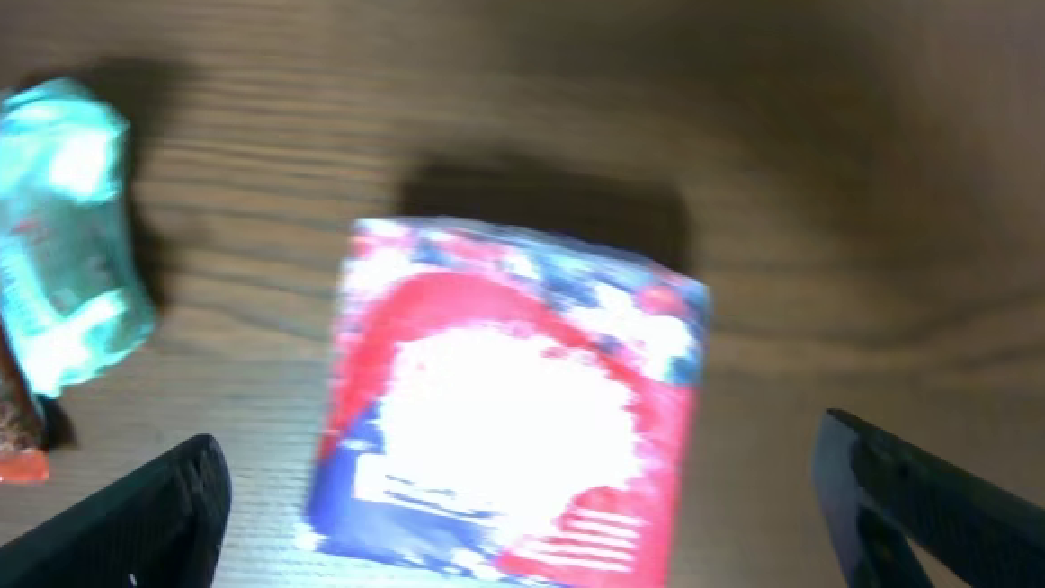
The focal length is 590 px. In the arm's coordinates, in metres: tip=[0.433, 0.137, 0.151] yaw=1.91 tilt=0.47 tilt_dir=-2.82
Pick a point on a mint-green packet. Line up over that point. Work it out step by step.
Mint-green packet: at (71, 299)
Spot straight below the gripper: (502, 378)
Error right in the picture: about -0.155 m
Error up in the picture: about 0.025 m
Picture right, in the arm's axes = (cos(yaw), sin(yaw)) = (cos(1.91), sin(1.91)) = (-0.333, 0.943)
Picture up, in the arm's axes = (-sin(yaw), cos(yaw)) = (-0.943, -0.333)
Move = error right * picture right + error up * picture up = -0.155 * (-0.333, 0.943) + 0.025 * (-0.943, -0.333) = (0.028, -0.154) m
Goal = tip + move = (0.433, 0.137) + (0.028, -0.154) = (0.461, -0.017) m
Distance to move = sqrt(0.028^2 + (-0.154)^2) = 0.157 m
Lined up to begin with (within 0.02 m)? 0.157 >= 0.02, so no
